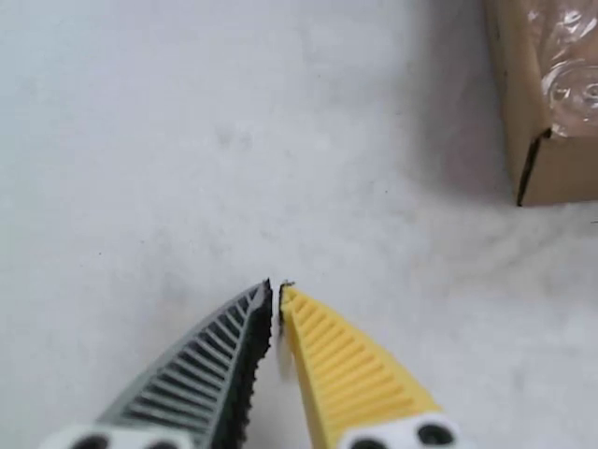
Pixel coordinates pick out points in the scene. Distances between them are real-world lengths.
Q1. How far is pixel (555, 387) from pixel (22, 227)?
A1. 11.3 inches

Q2. Depth estimate for pixel (560, 428), please.
A2. 5.2 inches

Q3. how far apart pixel (560, 428) and pixel (50, 233)
A3. 10.5 inches

Q4. camera to pixel (562, 21) distance pls
A4. 6.6 inches

Q5. How far is pixel (555, 387) from me, looking through this camera?
A5. 5.4 inches

Q6. Roughly how much farther back than pixel (113, 367) is pixel (50, 233)?
A6. 2.0 inches

